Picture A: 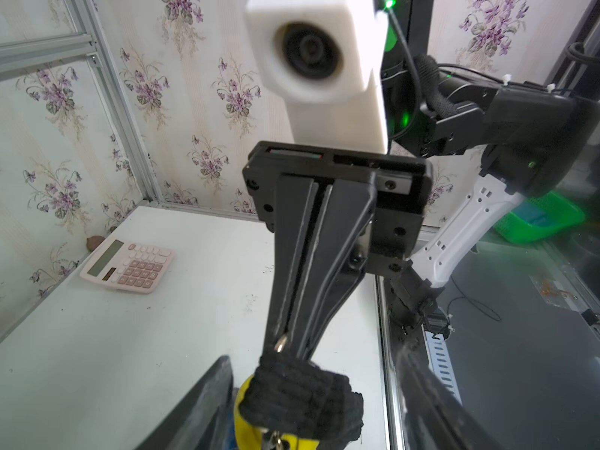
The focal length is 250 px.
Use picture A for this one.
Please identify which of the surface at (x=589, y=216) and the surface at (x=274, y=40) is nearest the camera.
surface at (x=274, y=40)
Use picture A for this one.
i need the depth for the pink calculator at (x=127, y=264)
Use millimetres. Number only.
610
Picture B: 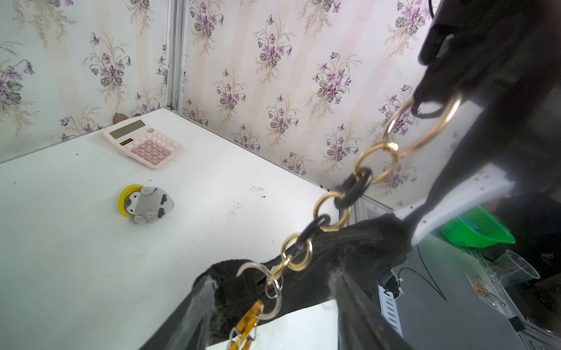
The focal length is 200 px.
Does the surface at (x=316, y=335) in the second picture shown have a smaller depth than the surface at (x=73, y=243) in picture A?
Yes
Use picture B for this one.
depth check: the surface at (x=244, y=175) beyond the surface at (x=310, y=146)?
No
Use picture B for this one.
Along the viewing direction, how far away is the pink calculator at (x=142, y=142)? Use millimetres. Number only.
513
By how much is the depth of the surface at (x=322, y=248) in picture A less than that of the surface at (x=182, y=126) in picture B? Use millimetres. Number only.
555
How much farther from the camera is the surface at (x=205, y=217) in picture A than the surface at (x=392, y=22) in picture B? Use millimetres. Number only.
236
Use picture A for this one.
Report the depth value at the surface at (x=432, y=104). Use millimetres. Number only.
193
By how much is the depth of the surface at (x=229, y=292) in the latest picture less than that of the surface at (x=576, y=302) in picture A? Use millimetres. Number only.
441
